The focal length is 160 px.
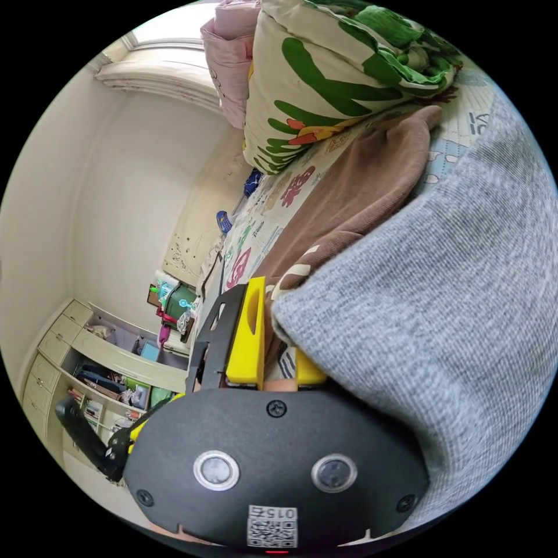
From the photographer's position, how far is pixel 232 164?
89.32 inches

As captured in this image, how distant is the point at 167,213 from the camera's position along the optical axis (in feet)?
8.04

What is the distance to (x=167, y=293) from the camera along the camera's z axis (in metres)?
2.76

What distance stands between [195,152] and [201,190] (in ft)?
2.37

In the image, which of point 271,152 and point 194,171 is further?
point 194,171

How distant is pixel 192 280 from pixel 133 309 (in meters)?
2.05

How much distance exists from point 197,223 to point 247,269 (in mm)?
2647

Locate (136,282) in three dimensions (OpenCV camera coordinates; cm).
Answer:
(-321.1, -4.6, 289.1)

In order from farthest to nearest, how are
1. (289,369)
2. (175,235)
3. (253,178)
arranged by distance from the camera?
1. (175,235)
2. (253,178)
3. (289,369)

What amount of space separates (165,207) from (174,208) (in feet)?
0.66

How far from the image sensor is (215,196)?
97.23 inches

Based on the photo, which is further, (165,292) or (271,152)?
(165,292)

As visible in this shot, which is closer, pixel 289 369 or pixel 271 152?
pixel 289 369

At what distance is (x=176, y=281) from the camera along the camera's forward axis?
300.1 cm

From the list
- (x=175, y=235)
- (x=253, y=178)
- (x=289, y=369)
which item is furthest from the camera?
(x=175, y=235)

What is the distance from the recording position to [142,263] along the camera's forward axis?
9.030 ft

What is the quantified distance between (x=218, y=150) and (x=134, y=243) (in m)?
2.44

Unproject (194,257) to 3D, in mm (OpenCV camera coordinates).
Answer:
(-1602, -502, 2857)

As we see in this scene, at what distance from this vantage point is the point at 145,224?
243.0 centimetres

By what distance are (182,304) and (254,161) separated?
2555mm

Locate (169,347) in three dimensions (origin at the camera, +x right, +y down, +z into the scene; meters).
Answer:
(-2.397, 1.393, 2.973)

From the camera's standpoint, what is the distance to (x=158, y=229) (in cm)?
254.2

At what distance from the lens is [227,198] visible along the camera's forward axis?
2.51 metres
